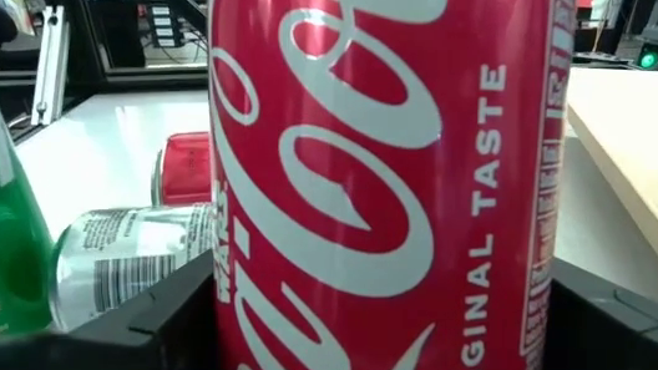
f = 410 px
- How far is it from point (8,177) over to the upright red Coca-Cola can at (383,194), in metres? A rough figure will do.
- My estimate is 0.16 m.
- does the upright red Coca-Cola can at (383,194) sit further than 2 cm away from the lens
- Yes.
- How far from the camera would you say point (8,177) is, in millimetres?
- The camera is 152 mm from point (8,177).
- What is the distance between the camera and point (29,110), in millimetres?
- Point (29,110) sits about 483 mm away.
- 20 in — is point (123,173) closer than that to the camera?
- Yes.
